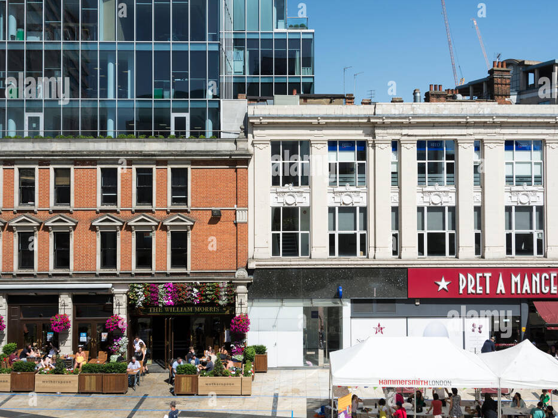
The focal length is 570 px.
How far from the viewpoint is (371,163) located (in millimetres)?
33307

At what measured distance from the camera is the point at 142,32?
1649 inches

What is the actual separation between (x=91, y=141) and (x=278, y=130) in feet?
34.8

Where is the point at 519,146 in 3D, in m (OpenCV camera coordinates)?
(14.18, -3.67, 33.23)

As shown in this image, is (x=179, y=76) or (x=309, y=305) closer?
(x=309, y=305)

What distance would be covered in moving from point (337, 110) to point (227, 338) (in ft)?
47.8

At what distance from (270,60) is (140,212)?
37142 mm

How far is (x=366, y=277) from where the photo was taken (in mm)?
32962

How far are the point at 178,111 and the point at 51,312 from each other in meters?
16.8

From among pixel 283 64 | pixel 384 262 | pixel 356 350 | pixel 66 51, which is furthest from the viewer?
pixel 283 64

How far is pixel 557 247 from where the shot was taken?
108 ft

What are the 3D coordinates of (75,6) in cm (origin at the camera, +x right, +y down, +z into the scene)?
(-1487, -1488, 4236)

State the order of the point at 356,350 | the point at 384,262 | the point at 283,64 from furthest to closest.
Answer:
the point at 283,64
the point at 384,262
the point at 356,350

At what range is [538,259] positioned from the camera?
107ft

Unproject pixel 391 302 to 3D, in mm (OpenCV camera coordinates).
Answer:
(6519, 5387, 33029)

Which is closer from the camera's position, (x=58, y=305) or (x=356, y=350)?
(x=356, y=350)

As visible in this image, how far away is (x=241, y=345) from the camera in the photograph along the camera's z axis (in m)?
32.2

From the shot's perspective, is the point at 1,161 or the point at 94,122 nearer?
the point at 1,161

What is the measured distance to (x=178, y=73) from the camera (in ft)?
138

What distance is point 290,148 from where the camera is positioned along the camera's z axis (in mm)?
33608

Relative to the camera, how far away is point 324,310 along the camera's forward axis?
33.1 meters

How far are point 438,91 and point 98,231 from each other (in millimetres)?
22507

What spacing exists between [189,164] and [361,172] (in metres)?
10.0
